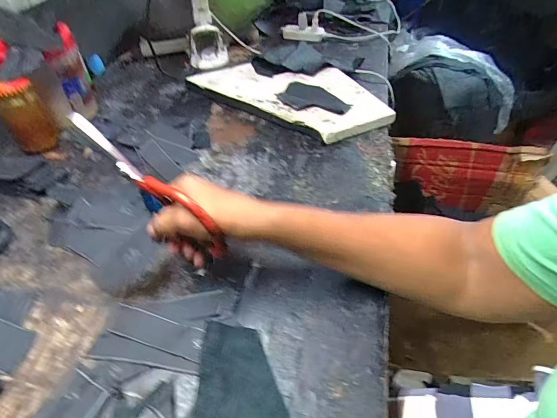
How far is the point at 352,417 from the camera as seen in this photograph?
0.962ft

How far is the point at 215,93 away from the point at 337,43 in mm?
356

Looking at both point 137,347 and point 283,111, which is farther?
point 283,111

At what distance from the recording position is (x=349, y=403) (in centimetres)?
30.1

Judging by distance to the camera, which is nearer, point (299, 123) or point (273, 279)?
point (273, 279)

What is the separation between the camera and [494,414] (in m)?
0.339

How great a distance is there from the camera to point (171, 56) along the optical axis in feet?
2.765

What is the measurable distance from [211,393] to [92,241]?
0.242m

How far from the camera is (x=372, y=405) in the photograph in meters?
0.298

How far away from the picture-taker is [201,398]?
0.300m

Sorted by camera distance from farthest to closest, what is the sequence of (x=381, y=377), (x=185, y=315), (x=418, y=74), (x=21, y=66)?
1. (x=418, y=74)
2. (x=21, y=66)
3. (x=185, y=315)
4. (x=381, y=377)

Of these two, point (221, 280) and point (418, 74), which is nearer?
point (221, 280)

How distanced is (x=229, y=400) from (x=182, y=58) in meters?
0.767

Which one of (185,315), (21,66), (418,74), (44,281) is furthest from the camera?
(418,74)

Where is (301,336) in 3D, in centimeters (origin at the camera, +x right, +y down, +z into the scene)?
(2.2, 12.2, 34.7)

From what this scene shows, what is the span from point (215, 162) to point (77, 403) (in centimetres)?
35.0

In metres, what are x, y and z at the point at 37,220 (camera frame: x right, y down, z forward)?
(-0.318, 0.016, 0.476)

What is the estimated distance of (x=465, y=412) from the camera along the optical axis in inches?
13.70

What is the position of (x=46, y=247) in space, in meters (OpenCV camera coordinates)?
(-0.285, 0.047, 0.442)

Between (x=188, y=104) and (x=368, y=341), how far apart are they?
20.98 inches

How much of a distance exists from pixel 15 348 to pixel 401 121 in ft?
3.590

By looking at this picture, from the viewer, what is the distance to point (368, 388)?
1.010ft

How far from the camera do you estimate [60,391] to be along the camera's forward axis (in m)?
0.314
